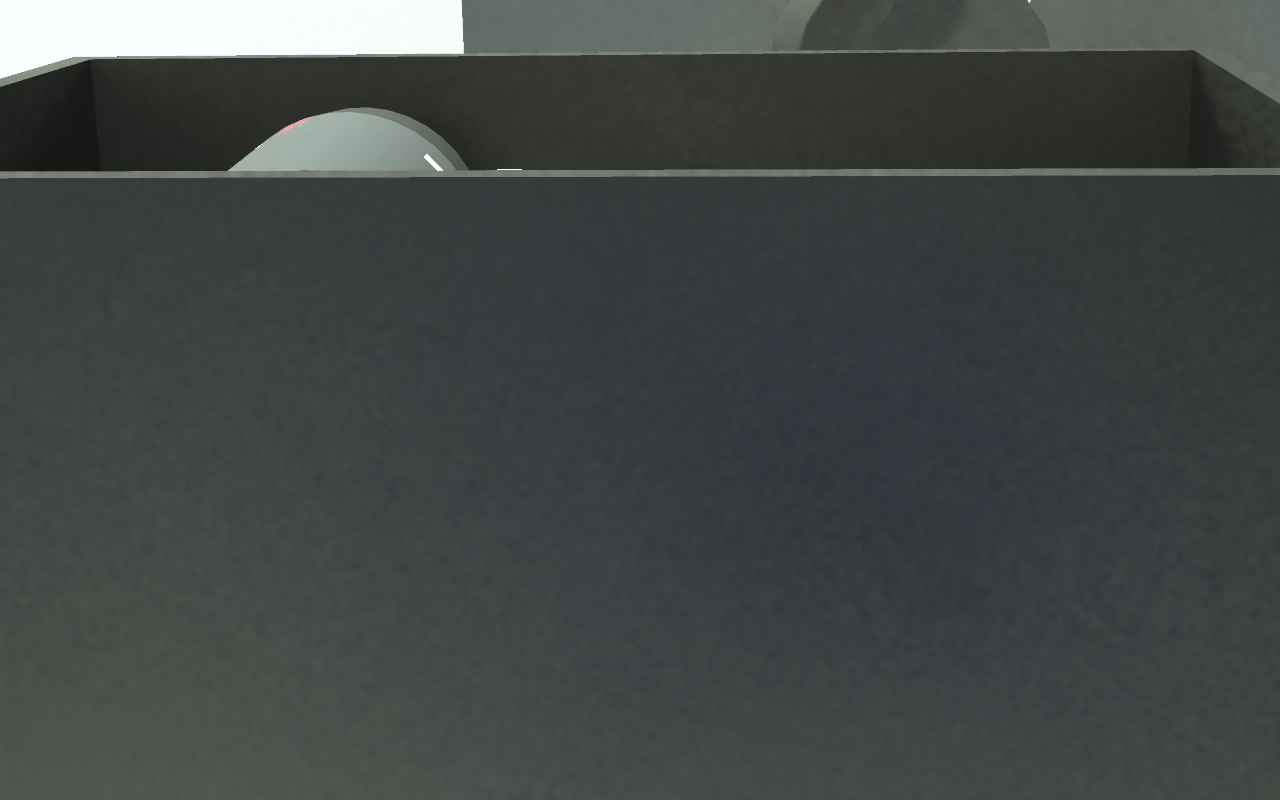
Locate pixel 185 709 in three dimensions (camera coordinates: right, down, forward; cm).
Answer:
(-8.3, 5.7, 37.3)

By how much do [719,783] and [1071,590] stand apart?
7.2cm

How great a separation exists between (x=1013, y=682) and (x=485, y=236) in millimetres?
120

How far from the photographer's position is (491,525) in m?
0.357

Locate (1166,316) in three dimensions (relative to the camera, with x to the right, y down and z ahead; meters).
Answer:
(0.087, -0.014, 0.336)

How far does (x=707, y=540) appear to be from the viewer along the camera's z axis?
13.95 inches

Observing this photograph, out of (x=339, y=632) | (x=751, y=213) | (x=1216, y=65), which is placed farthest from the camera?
(x=1216, y=65)

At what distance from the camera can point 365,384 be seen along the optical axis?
352mm

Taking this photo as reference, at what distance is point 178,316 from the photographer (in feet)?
1.156

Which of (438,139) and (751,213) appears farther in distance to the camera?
(438,139)

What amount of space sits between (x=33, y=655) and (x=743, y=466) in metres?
0.135

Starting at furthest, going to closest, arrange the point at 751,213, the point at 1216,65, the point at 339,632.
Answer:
the point at 1216,65 > the point at 339,632 > the point at 751,213

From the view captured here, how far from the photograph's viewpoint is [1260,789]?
1.171 feet

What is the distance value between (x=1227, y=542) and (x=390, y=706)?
150 millimetres

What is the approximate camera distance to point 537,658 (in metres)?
0.363

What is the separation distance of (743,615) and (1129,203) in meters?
0.097

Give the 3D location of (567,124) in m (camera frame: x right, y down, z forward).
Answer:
(-0.019, -0.072, 0.531)

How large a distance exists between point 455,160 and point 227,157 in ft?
0.241

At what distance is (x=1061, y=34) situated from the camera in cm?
106.8

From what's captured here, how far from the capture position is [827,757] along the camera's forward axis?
36.3 centimetres

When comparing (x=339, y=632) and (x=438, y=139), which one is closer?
(x=339, y=632)

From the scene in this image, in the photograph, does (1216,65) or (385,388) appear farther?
(1216,65)

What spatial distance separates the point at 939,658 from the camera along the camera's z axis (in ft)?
1.168
